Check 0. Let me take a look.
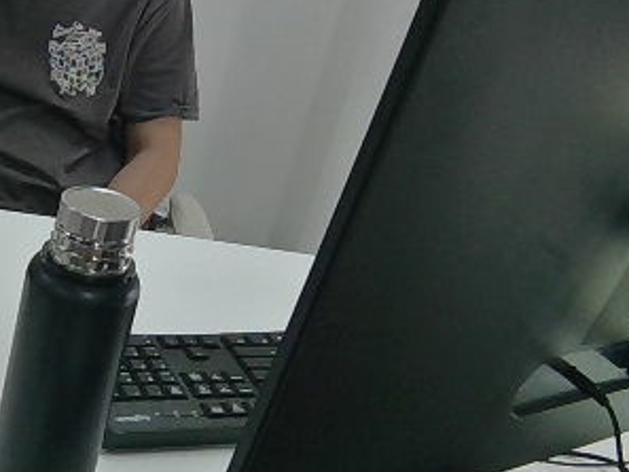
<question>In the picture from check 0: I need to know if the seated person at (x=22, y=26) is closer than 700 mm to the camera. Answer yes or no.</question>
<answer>no</answer>
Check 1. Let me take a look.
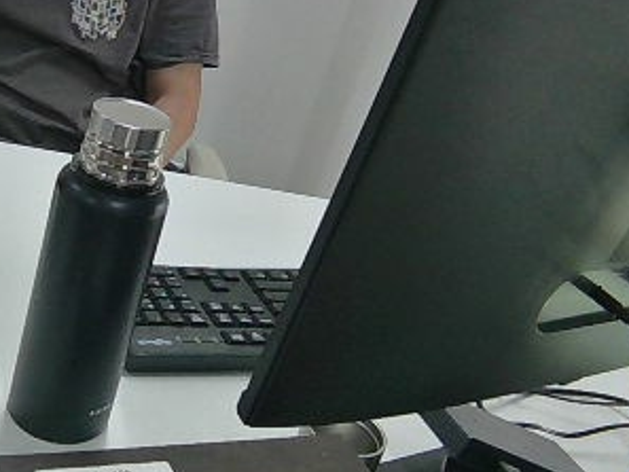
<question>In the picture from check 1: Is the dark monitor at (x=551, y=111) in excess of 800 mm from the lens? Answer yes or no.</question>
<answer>no</answer>
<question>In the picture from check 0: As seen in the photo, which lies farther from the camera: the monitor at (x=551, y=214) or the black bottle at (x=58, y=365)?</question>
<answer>black bottle</answer>
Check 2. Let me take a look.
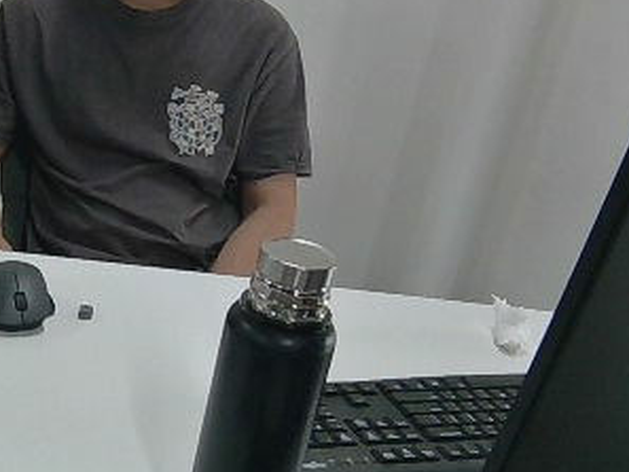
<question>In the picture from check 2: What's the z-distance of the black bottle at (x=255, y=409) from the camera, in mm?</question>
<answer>600</answer>
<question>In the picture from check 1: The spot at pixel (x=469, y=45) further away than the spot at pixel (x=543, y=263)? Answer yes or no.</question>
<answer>no</answer>
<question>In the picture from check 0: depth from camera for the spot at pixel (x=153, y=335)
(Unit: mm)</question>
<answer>861</answer>
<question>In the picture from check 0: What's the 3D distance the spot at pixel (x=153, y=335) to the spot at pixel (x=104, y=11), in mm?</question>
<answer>642</answer>
